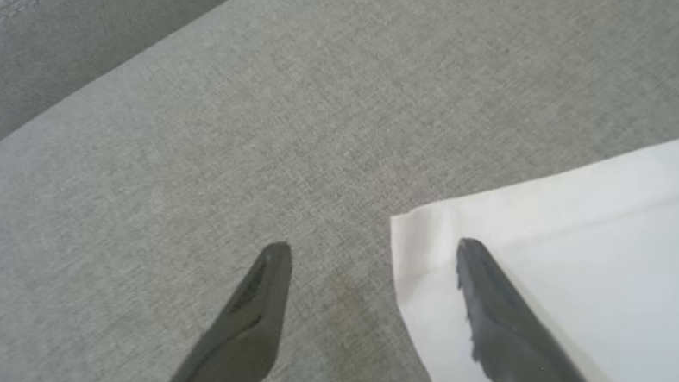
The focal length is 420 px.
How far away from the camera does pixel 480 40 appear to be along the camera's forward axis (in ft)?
0.469

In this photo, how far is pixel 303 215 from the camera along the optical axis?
127 millimetres

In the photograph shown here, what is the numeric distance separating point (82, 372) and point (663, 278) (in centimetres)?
15.8

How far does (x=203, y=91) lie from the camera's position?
6.38 inches

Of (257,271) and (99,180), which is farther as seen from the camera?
(99,180)

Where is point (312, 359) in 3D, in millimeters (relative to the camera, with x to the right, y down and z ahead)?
(-7, 44, 108)

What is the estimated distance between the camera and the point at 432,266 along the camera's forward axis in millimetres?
112

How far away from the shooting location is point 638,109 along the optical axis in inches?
4.74

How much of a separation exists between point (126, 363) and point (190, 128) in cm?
7.8

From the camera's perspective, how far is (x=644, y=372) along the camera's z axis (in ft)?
0.298

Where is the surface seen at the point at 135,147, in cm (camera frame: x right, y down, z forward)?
(-7.1, -1.5, 15.5)

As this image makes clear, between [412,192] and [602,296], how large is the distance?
57 mm

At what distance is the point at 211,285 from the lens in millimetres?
123

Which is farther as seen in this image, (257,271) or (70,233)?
(70,233)

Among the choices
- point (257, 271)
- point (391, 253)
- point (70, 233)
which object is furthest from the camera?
point (70, 233)

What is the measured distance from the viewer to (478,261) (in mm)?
90

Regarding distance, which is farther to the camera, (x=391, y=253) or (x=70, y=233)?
(x=70, y=233)

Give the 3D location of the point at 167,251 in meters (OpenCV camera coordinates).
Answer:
(-0.052, 0.018, 0.131)

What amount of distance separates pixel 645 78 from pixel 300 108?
0.362ft

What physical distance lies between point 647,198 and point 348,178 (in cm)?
8.4

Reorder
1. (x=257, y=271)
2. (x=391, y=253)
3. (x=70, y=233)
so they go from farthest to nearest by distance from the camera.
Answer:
(x=70, y=233) > (x=391, y=253) > (x=257, y=271)

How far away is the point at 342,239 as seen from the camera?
12.1 cm

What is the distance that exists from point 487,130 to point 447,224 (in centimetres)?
3.3
